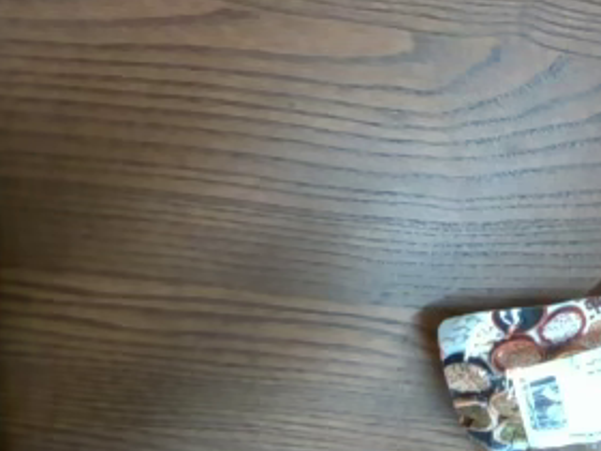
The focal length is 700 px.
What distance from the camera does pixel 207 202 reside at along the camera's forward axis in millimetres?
315

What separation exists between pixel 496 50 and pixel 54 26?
19.5 cm

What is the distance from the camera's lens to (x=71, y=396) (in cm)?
31.7

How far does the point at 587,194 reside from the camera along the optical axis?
317 mm

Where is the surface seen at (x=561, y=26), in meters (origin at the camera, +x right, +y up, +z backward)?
(0.118, 0.089, -0.315)

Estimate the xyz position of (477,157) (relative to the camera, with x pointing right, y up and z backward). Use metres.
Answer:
(0.081, 0.030, -0.316)

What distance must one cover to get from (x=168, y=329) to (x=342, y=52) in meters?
0.146

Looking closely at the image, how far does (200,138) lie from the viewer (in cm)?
31.4

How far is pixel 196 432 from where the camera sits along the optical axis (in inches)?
12.53

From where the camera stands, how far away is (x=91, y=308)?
12.45 inches

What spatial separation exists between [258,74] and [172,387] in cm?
14.6

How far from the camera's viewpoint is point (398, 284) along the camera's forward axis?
31.7 centimetres

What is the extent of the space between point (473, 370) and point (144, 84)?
0.188m

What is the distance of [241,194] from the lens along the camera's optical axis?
315 millimetres

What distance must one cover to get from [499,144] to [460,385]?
0.110 metres

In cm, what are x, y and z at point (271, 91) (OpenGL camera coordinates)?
(-1.2, 5.9, -31.4)

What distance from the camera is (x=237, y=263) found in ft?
1.037

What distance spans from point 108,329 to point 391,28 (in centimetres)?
18.5
